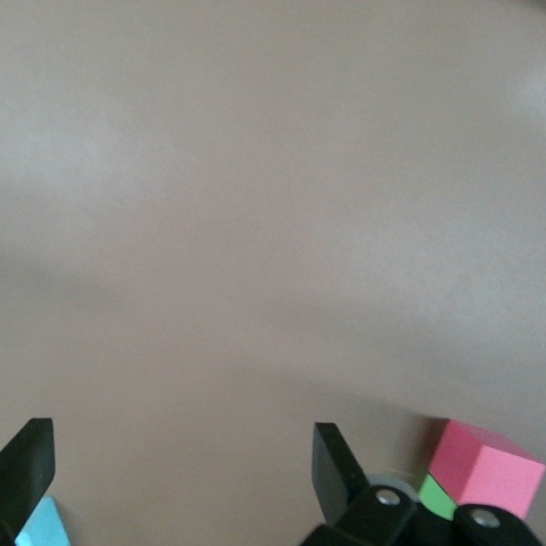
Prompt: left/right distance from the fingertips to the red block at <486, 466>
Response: 24.5 cm to the right, approximately.

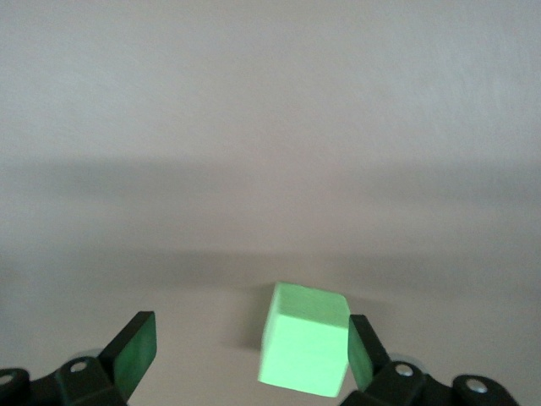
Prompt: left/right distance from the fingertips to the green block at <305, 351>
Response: 3.4 cm to the right, approximately.

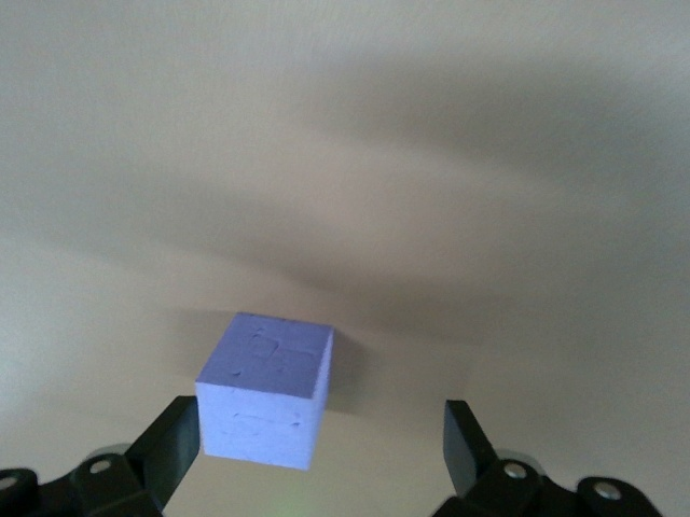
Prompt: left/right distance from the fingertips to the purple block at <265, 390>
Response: 3.1 cm to the left, approximately.

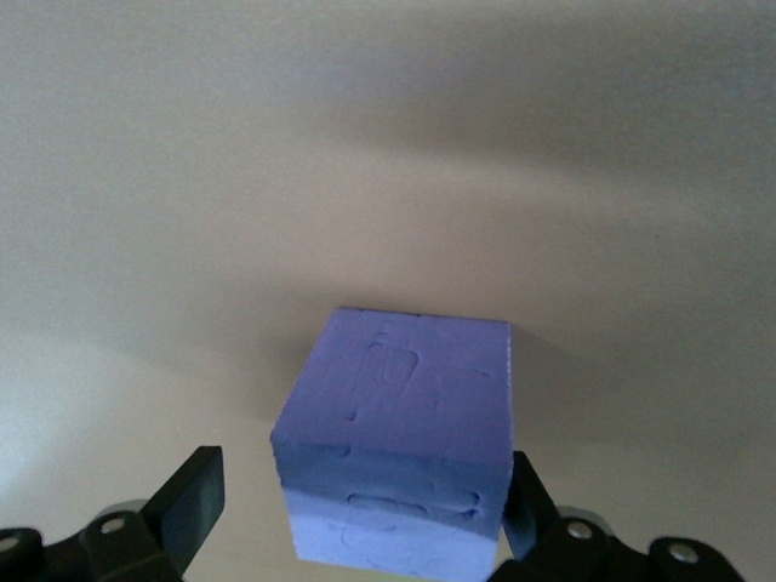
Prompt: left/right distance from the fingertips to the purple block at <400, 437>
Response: 1.3 cm to the right, approximately.

